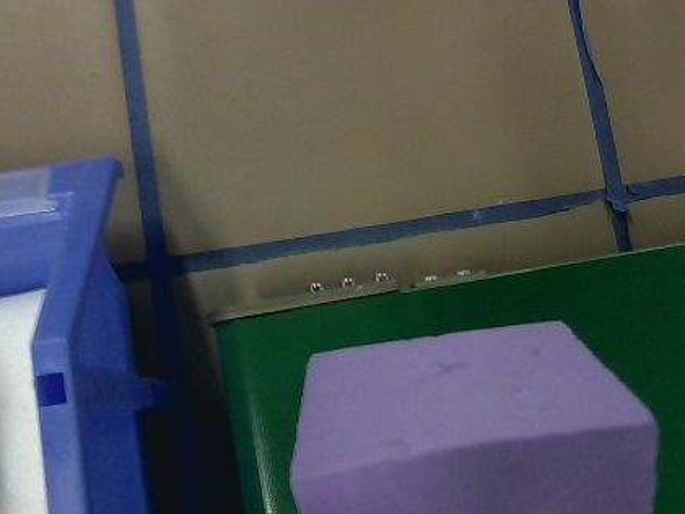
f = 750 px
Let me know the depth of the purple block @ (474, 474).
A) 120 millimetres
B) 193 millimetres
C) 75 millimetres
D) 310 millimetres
A)
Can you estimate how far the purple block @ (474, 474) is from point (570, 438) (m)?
0.017 metres
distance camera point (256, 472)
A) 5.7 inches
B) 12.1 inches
B)
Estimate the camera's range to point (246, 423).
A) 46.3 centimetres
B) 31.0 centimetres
B)
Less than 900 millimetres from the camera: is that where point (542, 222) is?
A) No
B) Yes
B)
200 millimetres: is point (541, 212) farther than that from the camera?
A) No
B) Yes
B)
